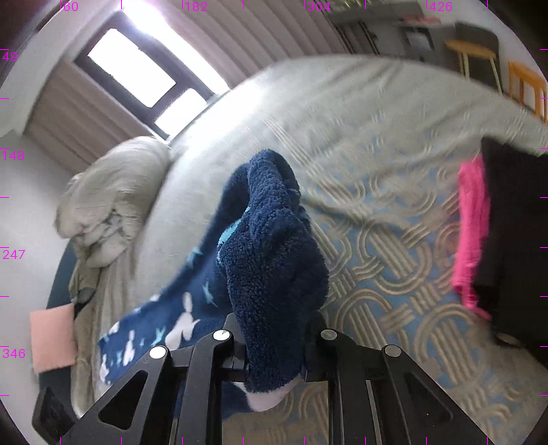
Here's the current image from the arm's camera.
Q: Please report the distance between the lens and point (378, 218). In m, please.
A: 0.225 meters
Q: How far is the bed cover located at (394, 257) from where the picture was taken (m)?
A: 0.195 meters
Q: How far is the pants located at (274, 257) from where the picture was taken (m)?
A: 0.080 meters
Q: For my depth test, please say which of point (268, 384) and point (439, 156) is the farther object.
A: point (439, 156)
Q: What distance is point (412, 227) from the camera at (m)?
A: 0.195 meters
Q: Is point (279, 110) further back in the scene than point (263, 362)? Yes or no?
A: yes
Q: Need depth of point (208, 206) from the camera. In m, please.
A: 0.470 meters
